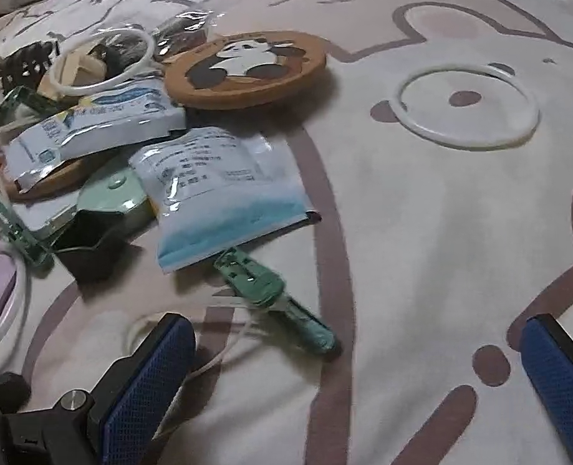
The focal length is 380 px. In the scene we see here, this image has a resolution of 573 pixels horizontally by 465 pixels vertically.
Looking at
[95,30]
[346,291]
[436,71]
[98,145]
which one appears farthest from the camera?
[95,30]

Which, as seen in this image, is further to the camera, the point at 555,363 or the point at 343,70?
the point at 343,70

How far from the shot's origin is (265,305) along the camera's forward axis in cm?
11.4

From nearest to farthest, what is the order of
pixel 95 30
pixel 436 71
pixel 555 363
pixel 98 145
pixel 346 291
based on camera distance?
1. pixel 555 363
2. pixel 346 291
3. pixel 98 145
4. pixel 436 71
5. pixel 95 30

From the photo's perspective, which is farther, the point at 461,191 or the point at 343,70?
the point at 343,70

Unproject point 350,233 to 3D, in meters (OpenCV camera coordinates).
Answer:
(0.024, 0.000, 0.142)

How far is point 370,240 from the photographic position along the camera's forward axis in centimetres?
13.7

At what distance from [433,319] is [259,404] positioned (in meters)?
0.058

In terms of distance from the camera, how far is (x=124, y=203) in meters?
0.164

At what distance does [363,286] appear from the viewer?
125 millimetres

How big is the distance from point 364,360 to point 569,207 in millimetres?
103

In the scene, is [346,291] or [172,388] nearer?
[172,388]

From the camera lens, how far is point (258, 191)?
153 millimetres

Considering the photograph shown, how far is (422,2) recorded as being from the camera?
0.945 feet

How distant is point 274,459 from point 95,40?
29.8 cm

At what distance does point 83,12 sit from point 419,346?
2.249 ft

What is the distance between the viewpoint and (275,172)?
170 mm

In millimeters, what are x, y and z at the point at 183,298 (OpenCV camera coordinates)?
(-38, 24, 137)

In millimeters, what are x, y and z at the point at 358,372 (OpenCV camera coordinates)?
(19, 40, 104)

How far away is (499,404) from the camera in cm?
8.7

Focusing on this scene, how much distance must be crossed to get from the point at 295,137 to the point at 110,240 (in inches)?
3.94

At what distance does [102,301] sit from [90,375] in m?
0.033

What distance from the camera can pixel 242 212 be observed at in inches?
5.74
